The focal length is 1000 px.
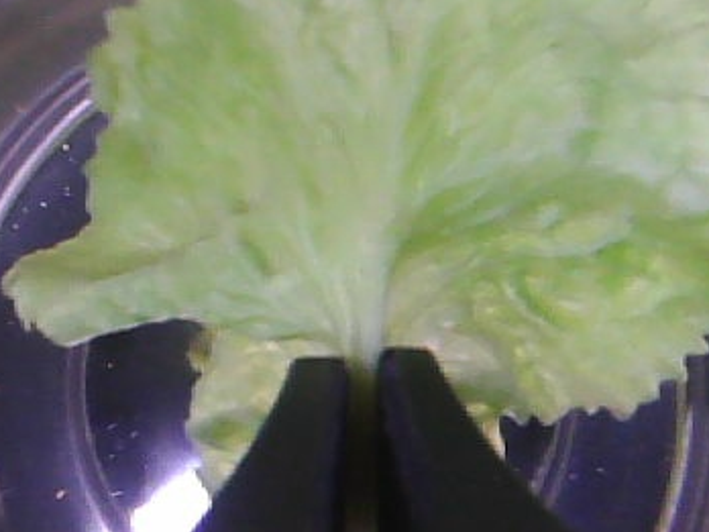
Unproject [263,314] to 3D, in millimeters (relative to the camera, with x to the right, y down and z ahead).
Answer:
(-11, 6, 124)

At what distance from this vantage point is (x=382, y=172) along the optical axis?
120 mm

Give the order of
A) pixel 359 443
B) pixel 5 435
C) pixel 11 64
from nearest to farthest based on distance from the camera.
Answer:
pixel 359 443
pixel 11 64
pixel 5 435

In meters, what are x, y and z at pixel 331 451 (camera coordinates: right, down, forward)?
(-0.002, 0.017, 0.094)

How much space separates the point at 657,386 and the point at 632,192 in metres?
0.029

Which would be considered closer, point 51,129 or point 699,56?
point 699,56

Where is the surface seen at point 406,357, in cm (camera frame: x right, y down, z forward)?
(0.6, 1.0, 11.4)

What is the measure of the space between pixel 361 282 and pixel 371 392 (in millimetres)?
14

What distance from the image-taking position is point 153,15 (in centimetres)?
12.5

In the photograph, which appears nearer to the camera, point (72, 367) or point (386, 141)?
point (386, 141)

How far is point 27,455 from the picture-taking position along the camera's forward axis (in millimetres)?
251

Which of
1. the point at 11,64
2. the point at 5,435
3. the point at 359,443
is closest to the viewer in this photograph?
the point at 359,443

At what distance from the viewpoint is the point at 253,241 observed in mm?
123

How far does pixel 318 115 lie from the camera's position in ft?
0.390

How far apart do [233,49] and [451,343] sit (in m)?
0.047

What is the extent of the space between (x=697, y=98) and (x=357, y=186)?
0.042 metres

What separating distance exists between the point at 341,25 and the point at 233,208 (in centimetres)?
2.7

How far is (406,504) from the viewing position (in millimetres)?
89

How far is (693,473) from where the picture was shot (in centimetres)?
22.3

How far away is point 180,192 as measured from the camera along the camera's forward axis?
0.417 feet

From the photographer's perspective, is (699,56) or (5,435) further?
(5,435)

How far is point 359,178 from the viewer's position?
0.120 meters

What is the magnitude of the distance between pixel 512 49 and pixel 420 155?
0.055 feet
